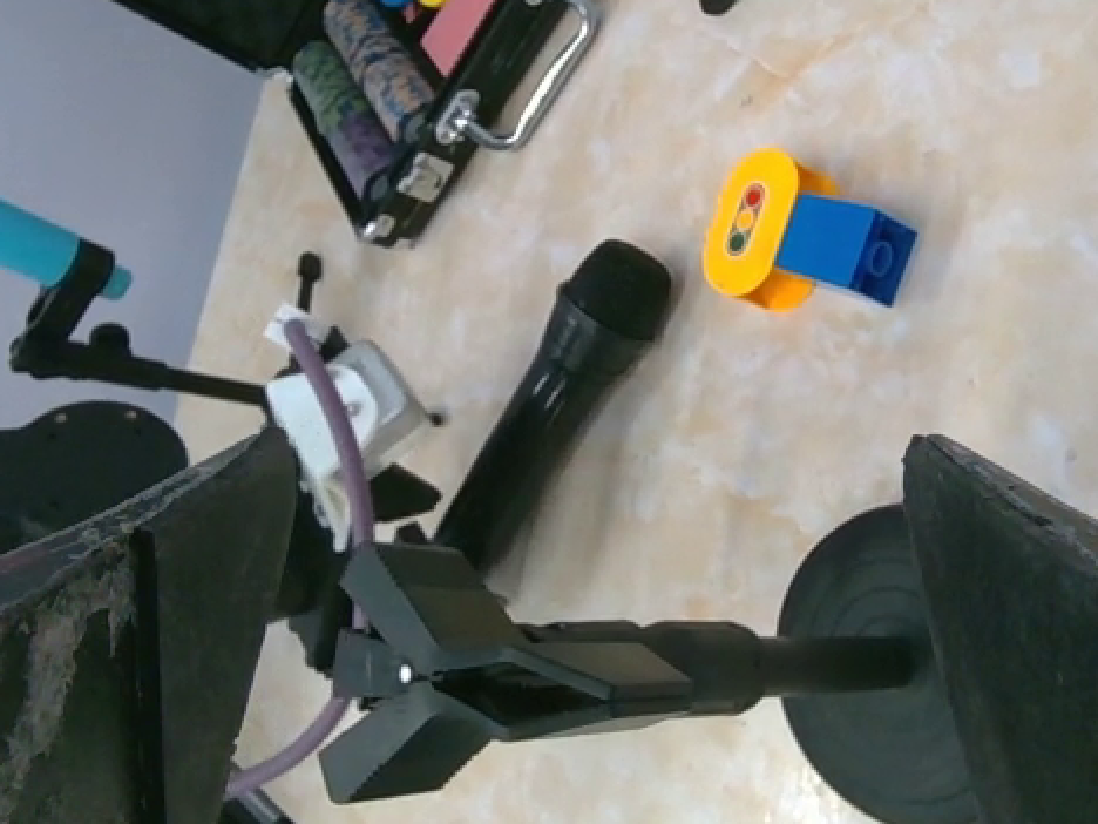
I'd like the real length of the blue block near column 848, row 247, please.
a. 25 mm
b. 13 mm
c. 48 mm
c
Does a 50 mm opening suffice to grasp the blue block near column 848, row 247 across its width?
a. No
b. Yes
b
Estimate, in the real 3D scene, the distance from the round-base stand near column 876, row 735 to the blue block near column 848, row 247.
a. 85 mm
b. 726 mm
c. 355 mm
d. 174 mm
d
